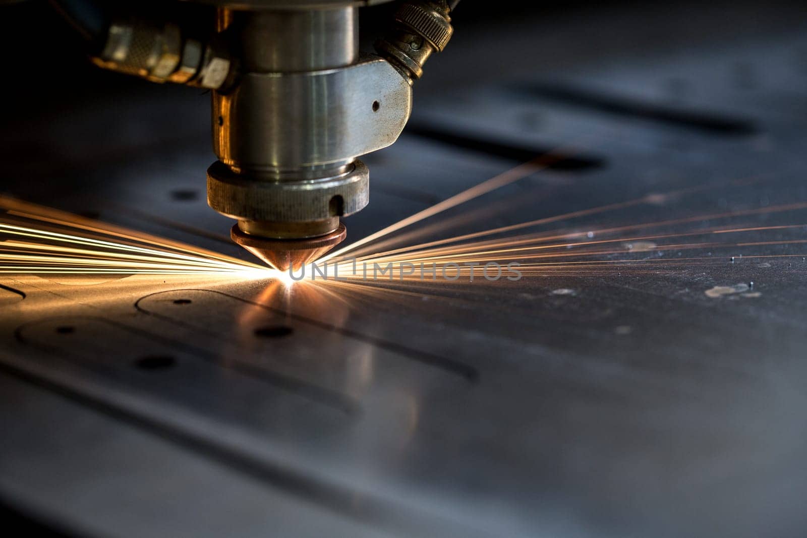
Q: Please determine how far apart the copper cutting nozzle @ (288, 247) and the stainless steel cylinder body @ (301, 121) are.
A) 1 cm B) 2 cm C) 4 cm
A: C
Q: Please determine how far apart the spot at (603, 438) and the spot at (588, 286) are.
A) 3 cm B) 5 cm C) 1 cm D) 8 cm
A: D
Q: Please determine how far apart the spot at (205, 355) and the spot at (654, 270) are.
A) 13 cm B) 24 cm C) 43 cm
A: A
